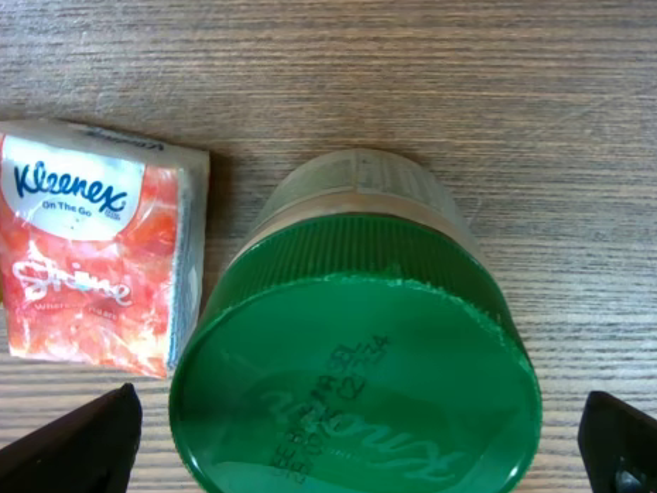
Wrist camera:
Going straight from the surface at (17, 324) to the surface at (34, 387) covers 2.6 inches.
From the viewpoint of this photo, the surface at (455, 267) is 3.1 inches away.
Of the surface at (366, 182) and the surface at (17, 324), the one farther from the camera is the surface at (17, 324).
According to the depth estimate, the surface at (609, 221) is 5.7 inches from the camera.
